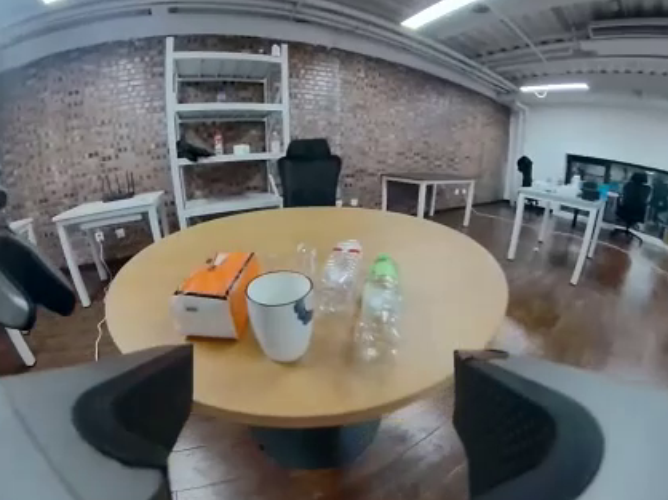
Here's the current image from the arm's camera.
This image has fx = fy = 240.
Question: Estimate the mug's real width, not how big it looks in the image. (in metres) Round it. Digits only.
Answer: 0.07

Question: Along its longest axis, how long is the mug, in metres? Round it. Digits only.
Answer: 0.11

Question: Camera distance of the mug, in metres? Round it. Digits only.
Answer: 0.24

